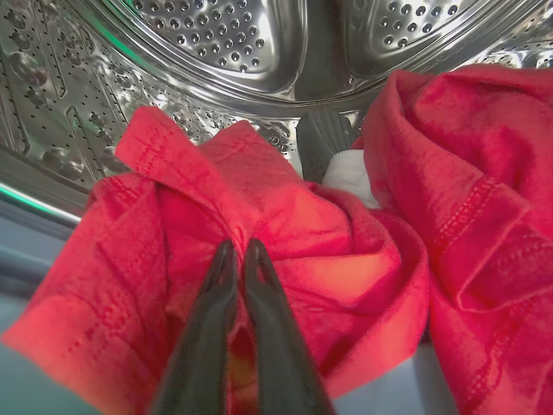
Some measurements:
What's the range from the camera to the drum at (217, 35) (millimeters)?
Approximately 309 millimetres

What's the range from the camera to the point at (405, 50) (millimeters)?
Approximately 325 millimetres

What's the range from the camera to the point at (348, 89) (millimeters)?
Approximately 355 millimetres

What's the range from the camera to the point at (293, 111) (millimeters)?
Approximately 360 millimetres

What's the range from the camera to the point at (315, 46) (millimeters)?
Approximately 323 millimetres

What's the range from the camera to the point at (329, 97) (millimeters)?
Approximately 360 millimetres

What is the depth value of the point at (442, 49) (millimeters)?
Approximately 318 millimetres

